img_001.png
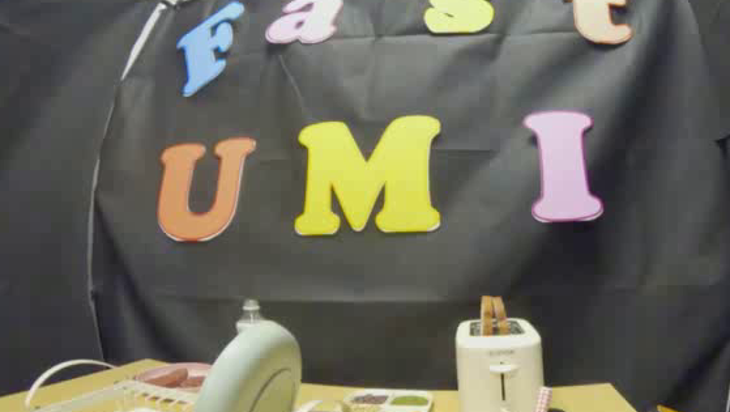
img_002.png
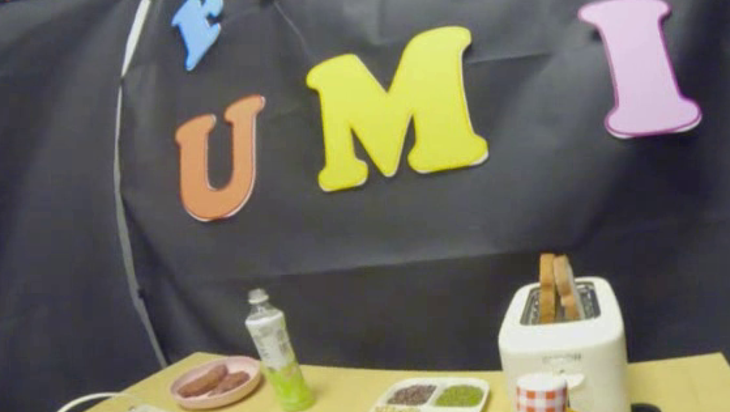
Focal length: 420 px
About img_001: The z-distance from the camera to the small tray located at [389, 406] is 64.7 centimeters.
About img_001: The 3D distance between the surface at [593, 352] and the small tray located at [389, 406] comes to 48.2 centimeters.
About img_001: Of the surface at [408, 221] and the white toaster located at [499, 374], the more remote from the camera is the surface at [408, 221].
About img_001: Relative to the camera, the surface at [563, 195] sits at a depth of 86.6 centimeters.
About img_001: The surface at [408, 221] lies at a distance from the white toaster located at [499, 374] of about 51.6 centimeters.
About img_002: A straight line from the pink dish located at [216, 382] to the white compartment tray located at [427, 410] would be 47.8 centimeters long.
